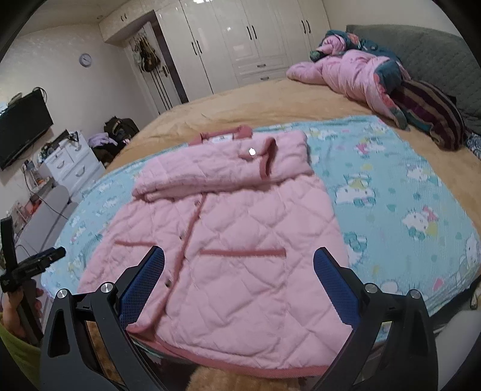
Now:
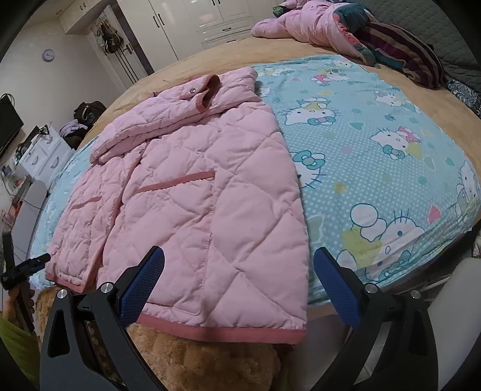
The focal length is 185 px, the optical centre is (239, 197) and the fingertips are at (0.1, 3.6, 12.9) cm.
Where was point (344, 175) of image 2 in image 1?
[380, 258]
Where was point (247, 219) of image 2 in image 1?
[317, 296]
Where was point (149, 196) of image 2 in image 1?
[223, 262]
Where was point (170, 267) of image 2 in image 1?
[255, 328]
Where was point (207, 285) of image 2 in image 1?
[286, 341]
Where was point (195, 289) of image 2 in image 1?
[276, 344]
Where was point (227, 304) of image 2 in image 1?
[300, 353]
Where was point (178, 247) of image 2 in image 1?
[261, 313]
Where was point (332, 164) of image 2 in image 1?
[372, 247]
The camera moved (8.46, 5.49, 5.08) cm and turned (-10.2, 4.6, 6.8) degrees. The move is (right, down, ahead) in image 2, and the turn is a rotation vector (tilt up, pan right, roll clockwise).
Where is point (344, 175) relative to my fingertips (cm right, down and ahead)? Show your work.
Same point in image 1: (380, 258)
Lens distortion: too large to triangulate
Estimated depth: about 20.0 cm
Right of the camera: about 13.1 cm
Down from the camera: about -2.8 cm
Offset = (right, down, depth) - fingertips = (13.1, -2.8, 20.0) - (0.1, 3.6, 12.9) = (13.0, -6.4, 7.1) cm
Would closing now pinch that exact spot? no
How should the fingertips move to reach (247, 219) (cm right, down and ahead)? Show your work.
Same point in image 1: (317, 296)
Lens distortion: too large to triangulate
Estimated depth: about 16.6 cm
Right of the camera = (x - centre x) * depth / focal length = (247 - 239) * 16.6 / 185 = 0.7 cm
Down from the camera = (y - centre y) * depth / focal length = (219 - 197) * 16.6 / 185 = 2.0 cm
Offset = (right, down, depth) - fingertips = (0.7, 2.0, 16.6) - (0.1, 3.6, 12.9) = (0.6, -1.6, 3.7) cm
Would closing now pinch that exact spot? no
